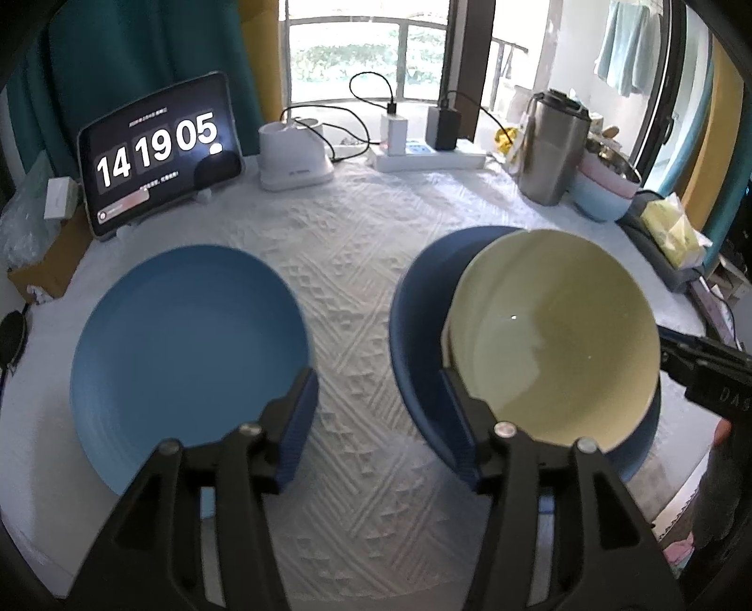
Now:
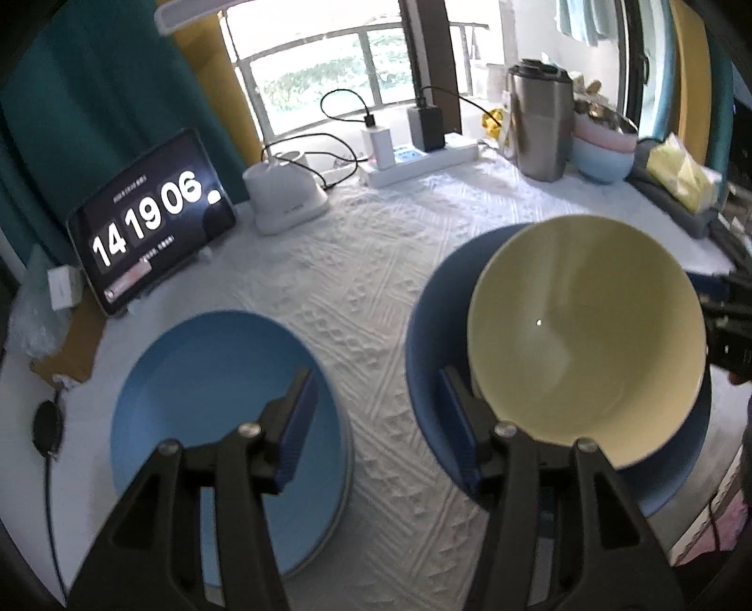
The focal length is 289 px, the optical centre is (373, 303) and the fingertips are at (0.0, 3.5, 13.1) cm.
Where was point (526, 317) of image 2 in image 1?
[502, 311]
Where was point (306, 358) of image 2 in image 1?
[290, 306]
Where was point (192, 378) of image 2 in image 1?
[170, 306]
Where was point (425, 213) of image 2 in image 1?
[422, 204]
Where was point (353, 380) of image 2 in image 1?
[325, 336]
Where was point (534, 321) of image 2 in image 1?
[509, 315]
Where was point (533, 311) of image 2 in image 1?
[510, 308]
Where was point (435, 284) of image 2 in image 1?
[421, 266]
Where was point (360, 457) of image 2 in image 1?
[319, 408]
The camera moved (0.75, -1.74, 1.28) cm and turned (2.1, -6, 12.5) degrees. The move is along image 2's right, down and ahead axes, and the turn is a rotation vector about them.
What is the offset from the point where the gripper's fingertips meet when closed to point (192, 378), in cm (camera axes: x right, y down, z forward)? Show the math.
Match in image 1: (170, 306)
Lens distortion: too large to triangulate
Depth ~ 19.1 cm
Right of the camera ~ -14.4 cm
Down from the camera ~ 5.9 cm
Offset = (right, down, depth) - fingertips = (-14.4, 5.9, 19.1) - (0.0, 3.5, 13.1) = (-14.4, 2.4, 6.0) cm
Would closing now pinch that exact spot? no
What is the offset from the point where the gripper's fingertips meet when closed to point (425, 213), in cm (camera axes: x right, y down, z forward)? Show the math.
Match in image 1: (422, 204)
Lens distortion: too large to triangulate
Depth ~ 31.2 cm
Right of the camera ~ 5.8 cm
Down from the camera ~ -10.2 cm
Offset = (right, down, depth) - fingertips = (5.8, -10.2, 31.2) - (0.0, 3.5, 13.1) = (5.8, -13.7, 18.1) cm
Would closing now pinch that exact spot? no
